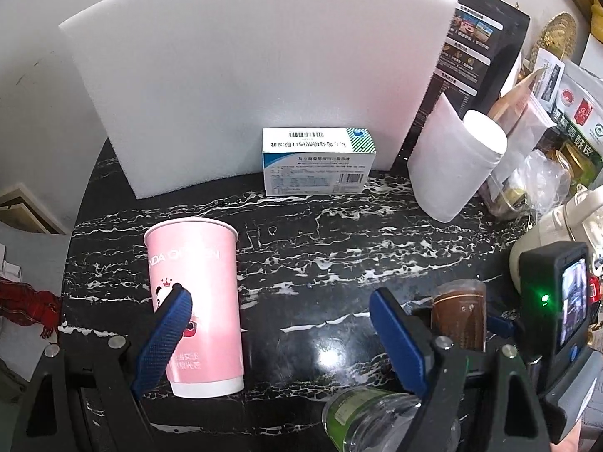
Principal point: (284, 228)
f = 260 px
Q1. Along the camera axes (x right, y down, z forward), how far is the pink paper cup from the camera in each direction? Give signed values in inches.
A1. (-2.4, 2.5, 6.8)

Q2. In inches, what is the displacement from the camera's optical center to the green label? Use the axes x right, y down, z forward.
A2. (1.8, 5.3, 5.3)

